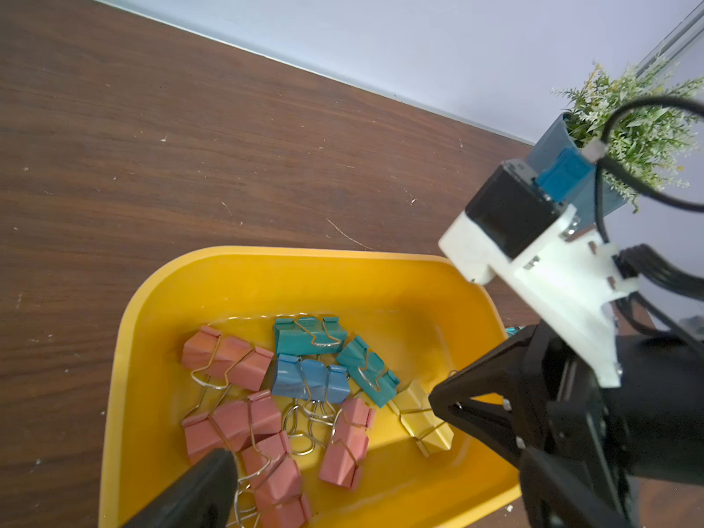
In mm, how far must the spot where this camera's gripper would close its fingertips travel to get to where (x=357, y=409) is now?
121

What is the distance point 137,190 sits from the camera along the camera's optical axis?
0.25m

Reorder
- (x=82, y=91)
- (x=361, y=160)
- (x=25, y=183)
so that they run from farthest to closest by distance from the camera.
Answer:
(x=361, y=160) → (x=82, y=91) → (x=25, y=183)

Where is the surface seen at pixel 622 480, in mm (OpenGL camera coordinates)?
(111, -83, -107)

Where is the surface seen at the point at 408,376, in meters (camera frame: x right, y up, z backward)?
(0.051, -0.093, -0.251)

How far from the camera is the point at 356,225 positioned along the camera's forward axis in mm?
322

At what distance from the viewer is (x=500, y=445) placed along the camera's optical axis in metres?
0.16

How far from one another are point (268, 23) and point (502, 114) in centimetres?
41.8

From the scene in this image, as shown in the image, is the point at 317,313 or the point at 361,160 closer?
the point at 317,313

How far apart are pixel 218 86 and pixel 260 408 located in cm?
32.0

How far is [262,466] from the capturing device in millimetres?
175

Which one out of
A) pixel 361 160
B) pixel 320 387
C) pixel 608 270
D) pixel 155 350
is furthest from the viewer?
pixel 361 160

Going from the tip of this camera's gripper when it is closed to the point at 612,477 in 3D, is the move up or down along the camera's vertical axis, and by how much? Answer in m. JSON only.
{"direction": "down", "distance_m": 0.020}

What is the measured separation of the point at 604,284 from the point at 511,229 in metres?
0.04

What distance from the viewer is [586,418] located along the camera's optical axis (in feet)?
0.31

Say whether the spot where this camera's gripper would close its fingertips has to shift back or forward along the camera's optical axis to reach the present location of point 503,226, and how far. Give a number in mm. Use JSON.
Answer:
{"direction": "forward", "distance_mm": 31}

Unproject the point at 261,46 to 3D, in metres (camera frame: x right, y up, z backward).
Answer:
(-0.114, 0.259, -0.411)

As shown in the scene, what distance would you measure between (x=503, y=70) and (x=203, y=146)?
18.76 inches

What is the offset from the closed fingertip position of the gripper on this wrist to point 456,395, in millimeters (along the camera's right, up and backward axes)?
(57, -18, -81)

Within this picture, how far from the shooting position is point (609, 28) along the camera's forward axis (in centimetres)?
47.0

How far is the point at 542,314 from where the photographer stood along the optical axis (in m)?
0.12

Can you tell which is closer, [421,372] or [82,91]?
[421,372]

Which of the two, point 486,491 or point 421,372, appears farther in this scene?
point 421,372

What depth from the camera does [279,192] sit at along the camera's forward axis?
30.6cm

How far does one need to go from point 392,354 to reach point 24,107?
34.2 cm

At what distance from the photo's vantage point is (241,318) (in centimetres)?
23.0

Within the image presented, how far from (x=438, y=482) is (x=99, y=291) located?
264 mm
